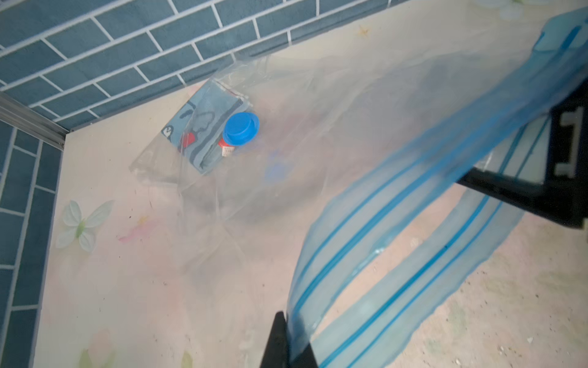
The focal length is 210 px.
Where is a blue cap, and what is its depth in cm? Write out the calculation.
Position in the image: (242, 128)
Edges: (224, 129), (258, 129)
Apparent span = 258 - 224 = 34 px
True span ≈ 5.8 cm
Distance from the camera = focal length * true span / apparent span = 210 * 5.8 / 34 = 35.8 cm
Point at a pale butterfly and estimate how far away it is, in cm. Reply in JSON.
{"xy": [80, 225], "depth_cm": 36.0}
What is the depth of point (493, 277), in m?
0.24
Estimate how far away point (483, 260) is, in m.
0.25
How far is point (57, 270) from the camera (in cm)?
33.9
